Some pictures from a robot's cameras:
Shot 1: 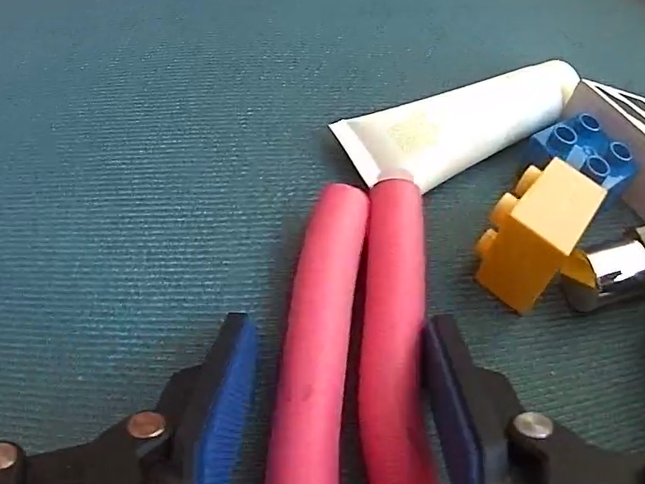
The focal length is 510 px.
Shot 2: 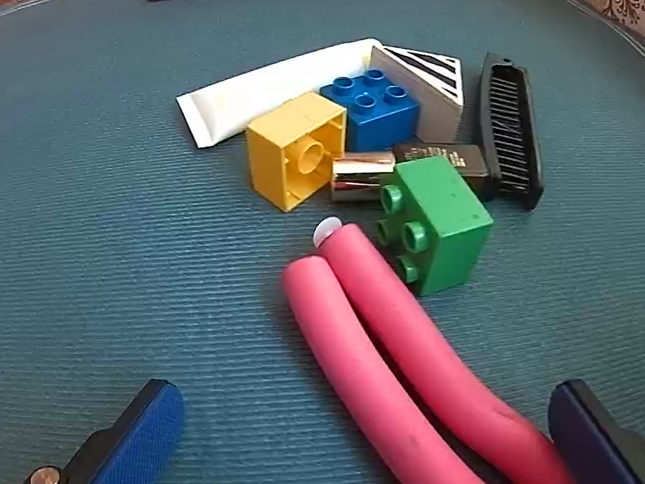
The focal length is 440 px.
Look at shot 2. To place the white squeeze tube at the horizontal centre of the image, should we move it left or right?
right

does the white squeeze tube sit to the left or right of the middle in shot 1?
right

